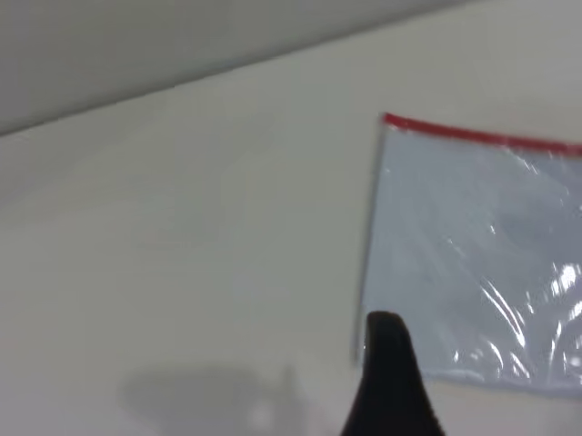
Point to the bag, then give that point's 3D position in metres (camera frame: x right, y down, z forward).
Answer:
[474,262], at (0.156, 0.034, 0.494)

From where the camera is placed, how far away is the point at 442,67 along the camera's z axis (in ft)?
1.817

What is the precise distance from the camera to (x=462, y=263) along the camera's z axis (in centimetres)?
49.2

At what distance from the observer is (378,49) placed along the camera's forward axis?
55.5 cm

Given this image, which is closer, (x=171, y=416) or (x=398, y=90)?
(x=171, y=416)

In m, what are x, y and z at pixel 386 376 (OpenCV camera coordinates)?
(0.017, 0.028, 0.103)

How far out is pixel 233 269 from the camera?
471 mm

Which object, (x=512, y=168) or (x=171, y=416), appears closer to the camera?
(x=171, y=416)

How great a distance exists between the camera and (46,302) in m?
0.446

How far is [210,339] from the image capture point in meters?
0.450

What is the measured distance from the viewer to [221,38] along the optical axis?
1.624ft

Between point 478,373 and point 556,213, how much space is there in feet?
0.557

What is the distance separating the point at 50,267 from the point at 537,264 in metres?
0.416

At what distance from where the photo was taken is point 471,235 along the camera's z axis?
50.2cm

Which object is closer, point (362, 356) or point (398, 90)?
point (362, 356)

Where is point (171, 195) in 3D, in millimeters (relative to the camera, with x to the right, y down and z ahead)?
(-110, -25, 486)

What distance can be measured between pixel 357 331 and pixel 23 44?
394 mm

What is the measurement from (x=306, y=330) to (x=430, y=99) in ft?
0.835
